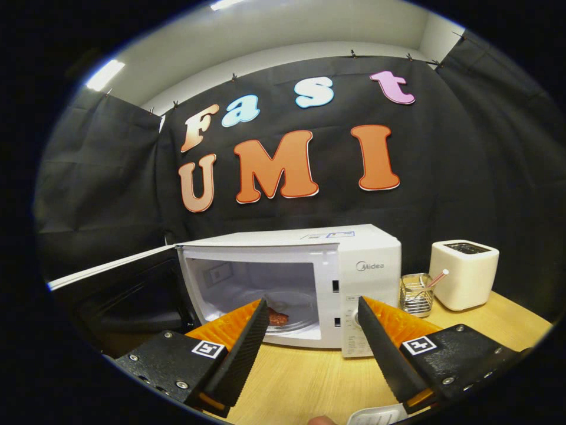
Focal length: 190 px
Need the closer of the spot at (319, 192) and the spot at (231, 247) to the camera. the spot at (231, 247)
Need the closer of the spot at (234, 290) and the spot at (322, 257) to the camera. the spot at (322, 257)
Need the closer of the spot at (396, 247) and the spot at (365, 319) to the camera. the spot at (365, 319)
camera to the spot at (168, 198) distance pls 0.958 m
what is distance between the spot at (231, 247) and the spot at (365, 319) 0.233 m
